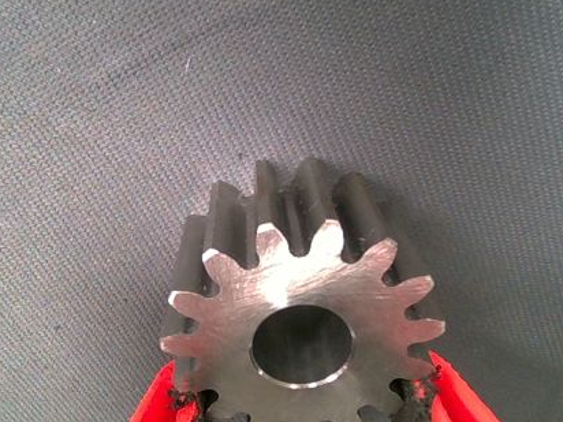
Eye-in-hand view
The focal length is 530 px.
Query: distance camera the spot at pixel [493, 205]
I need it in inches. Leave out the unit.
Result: 4.0
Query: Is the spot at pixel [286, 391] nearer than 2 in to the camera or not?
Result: no
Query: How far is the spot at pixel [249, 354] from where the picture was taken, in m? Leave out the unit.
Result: 0.076
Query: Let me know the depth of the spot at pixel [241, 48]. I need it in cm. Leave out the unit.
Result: 8.5
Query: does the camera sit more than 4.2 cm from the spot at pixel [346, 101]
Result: yes
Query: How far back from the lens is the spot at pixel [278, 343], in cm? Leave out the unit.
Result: 8.4
